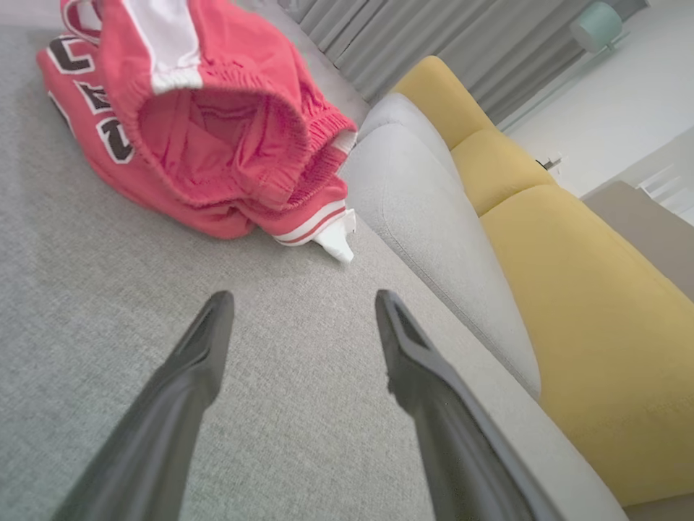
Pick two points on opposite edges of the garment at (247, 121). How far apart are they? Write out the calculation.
True size: about 15.5 cm
Endpoints: (66, 118), (353, 124)
Size in the image = sqrt((353 - 66)^2 + (124 - 118)^2) = 287 px
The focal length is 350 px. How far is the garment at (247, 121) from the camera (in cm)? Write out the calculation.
Depth = focal length * true size / size in the image = 350 * 15.5 / 287 = 18.9 cm
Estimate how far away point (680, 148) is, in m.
1.435
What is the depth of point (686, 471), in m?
0.658
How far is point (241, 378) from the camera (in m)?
0.177
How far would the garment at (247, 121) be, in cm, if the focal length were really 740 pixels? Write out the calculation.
Depth = focal length * true size / size in the image = 740 * 15.5 / 287 = 40.0 cm
